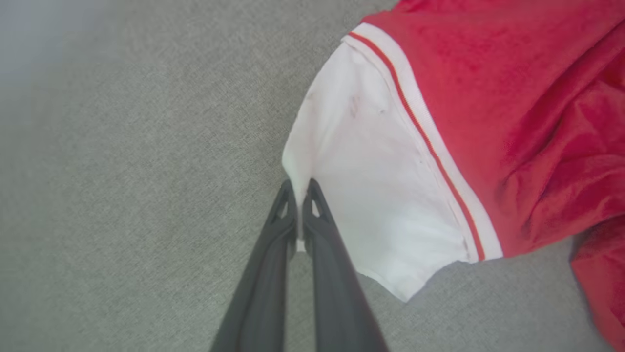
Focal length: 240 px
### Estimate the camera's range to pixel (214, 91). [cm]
Around 16.8 cm.

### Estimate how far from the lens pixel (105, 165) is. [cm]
Around 17.5 cm.

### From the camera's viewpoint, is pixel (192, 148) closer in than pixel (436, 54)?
No.

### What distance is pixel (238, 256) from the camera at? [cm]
Around 16.1 cm.

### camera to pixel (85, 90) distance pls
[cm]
Around 18.4 cm.

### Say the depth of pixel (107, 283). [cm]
Around 16.9 cm.

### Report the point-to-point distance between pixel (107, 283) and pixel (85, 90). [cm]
Around 15.2 cm.

